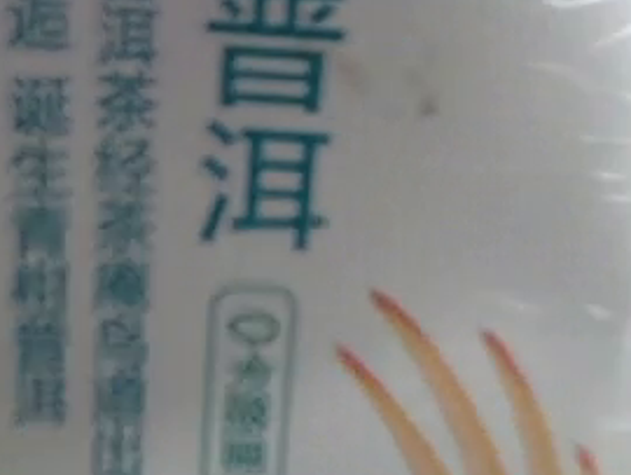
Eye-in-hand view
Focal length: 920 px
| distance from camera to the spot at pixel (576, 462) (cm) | 6.3 |
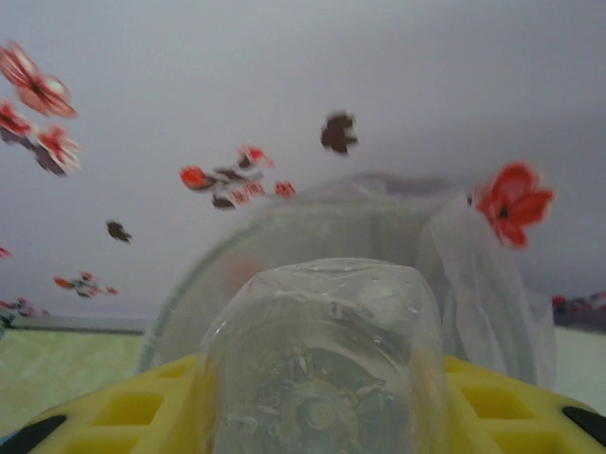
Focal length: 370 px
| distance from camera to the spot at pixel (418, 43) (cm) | 25.2 |
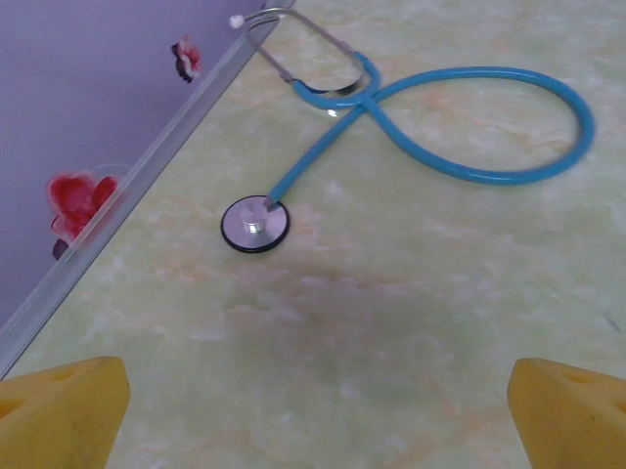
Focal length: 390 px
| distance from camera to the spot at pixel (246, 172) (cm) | 28.4 |
